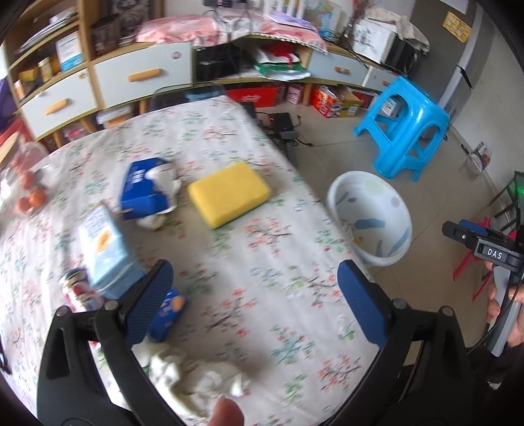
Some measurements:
If the image were displayed upside down on a monitor, which of the yellow sponge or the small blue packet seen at column 170, row 311 would a viewer see further down the screen?
Answer:
the yellow sponge
To put the light blue carton seen at column 105, row 249 at the image centre by sliding the object itself, should it move right or left?
Answer:
right
Starting at the camera, which would the arm touch after the shorter straight move, the small blue packet seen at column 170, row 311 or the yellow sponge?
Answer:
the small blue packet
A shout from the camera bounces off each object. Which of the yellow sponge or the small blue packet seen at column 170, row 311 sends its echo back quicker?
Answer:
the small blue packet
